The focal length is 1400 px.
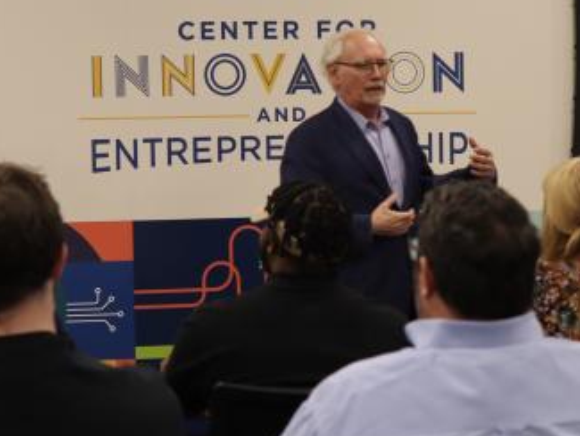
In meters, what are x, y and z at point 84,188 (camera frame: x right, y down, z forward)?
(-0.80, -0.12, 5.57)

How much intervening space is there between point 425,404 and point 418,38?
12.8ft

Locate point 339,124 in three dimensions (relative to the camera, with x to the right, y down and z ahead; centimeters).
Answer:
(17, -32, 476)

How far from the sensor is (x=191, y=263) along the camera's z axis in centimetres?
562

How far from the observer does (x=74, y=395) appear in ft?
6.45

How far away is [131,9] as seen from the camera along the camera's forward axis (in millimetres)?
5563

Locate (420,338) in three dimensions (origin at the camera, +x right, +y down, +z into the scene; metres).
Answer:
(0.19, 0.17, 2.00)

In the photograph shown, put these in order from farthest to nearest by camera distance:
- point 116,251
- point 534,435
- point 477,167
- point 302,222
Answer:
1. point 116,251
2. point 477,167
3. point 302,222
4. point 534,435

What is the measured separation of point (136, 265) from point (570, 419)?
382 cm

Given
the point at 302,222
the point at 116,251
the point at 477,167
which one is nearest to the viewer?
the point at 302,222

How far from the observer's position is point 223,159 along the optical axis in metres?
5.63

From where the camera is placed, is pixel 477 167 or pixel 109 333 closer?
pixel 477 167

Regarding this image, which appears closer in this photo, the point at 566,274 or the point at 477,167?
the point at 566,274

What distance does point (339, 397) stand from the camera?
192 cm

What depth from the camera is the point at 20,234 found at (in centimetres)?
206

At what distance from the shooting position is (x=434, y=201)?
2.19 meters

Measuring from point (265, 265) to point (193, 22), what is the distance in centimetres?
262

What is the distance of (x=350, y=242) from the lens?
10.2ft

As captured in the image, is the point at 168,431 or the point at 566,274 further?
the point at 566,274

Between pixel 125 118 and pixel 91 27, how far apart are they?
377mm

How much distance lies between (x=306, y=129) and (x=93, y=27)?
1.20 meters

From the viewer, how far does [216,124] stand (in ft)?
18.4

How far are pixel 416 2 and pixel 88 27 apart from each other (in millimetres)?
1311
